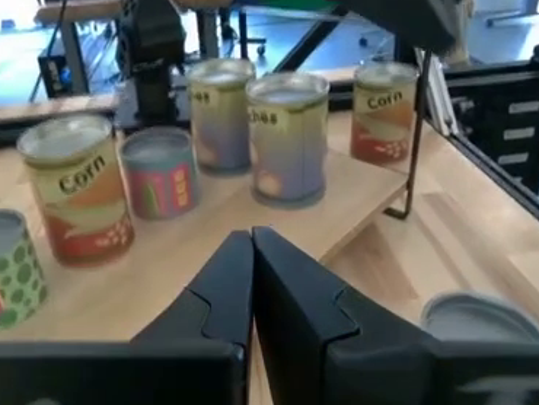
Rotate this image 180 degrees: would the orange can at (64, 146) then appear lower than the silvery-topped can at (220, 76)? Answer in JSON.
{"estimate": "no"}
If the image were flipped top-to-bottom, would the orange can at (64, 146) lie to the right or left of the silvery-topped can at (220, 76)? Answer in JSON.
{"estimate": "left"}
Should a rope on the orange can at (64, 146) be pulled leftwards to centre it in the frame? Answer in JSON.
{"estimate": "no"}
